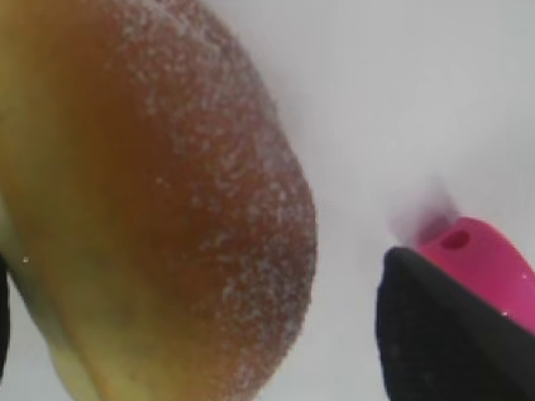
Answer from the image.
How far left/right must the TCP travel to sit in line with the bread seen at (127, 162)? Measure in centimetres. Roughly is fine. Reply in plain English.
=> That's 1 cm to the left.
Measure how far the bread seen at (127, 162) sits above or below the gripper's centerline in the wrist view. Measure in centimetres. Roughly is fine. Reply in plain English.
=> Shift 3 cm up to line up.
